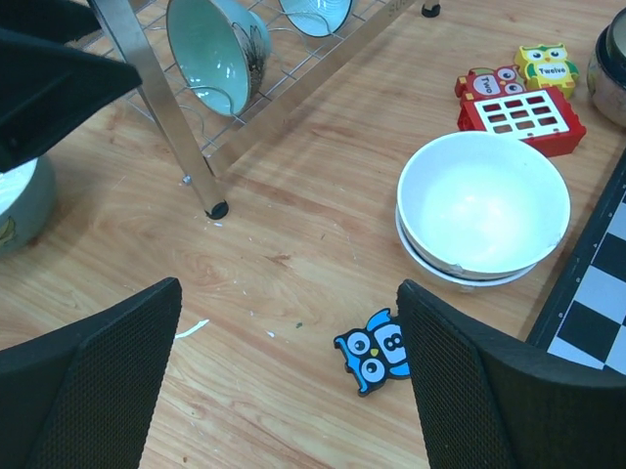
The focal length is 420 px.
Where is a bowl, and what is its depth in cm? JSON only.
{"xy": [482, 190], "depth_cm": 33.8}
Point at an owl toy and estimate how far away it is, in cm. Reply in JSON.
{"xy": [373, 347], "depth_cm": 32.8}
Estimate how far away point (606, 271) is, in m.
0.335
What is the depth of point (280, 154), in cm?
45.3
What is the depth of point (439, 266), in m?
0.295
